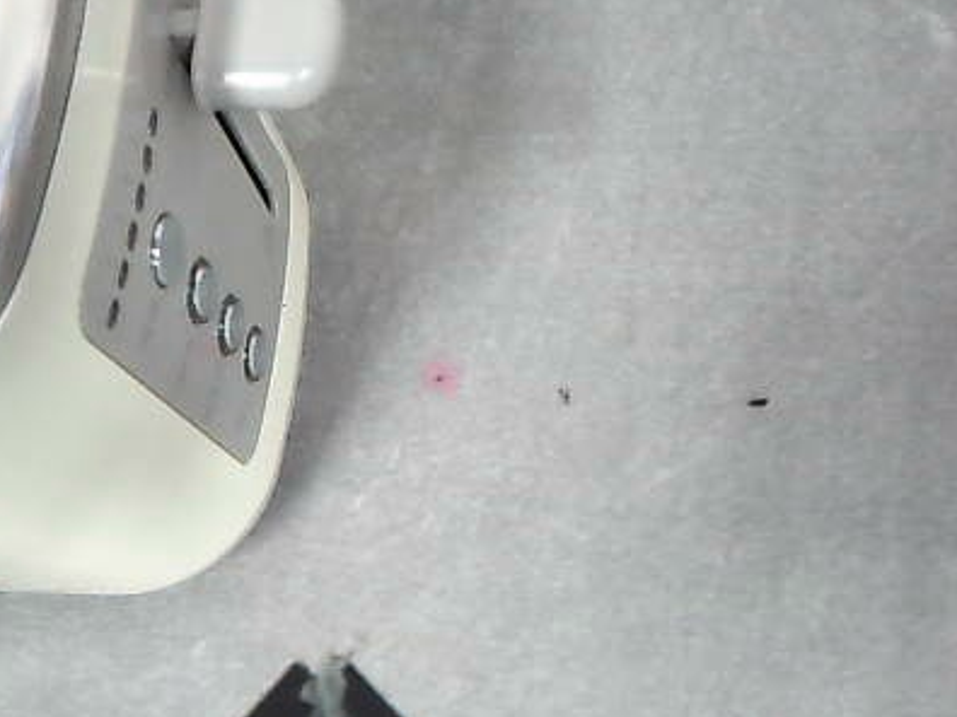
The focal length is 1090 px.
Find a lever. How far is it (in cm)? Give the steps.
Location: (269, 35)
Edges: (194, 37), (341, 37)
Apparent size = 341 - 194 = 147 px
True size ≈ 2.9 cm
Distance = focal length * true size / apparent size = 1090 * 2.9 / 147 = 21.5 cm
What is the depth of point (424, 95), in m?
0.352
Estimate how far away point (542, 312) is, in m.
0.329
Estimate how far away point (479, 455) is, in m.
0.324
